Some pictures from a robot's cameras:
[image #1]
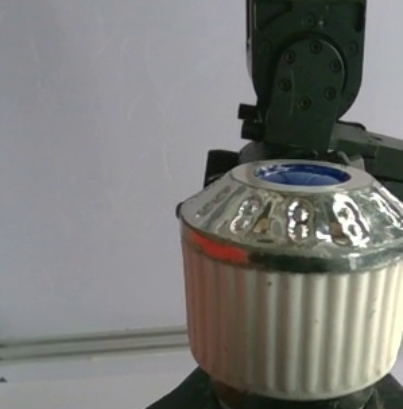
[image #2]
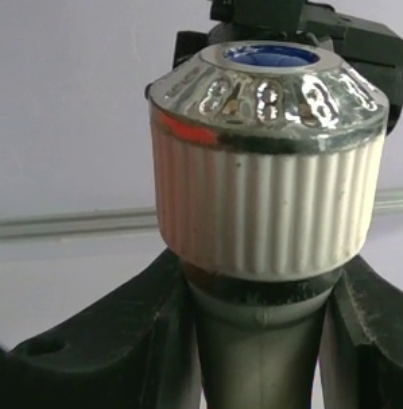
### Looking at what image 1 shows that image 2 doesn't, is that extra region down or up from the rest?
up

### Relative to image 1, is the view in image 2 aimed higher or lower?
lower

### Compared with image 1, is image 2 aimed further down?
yes

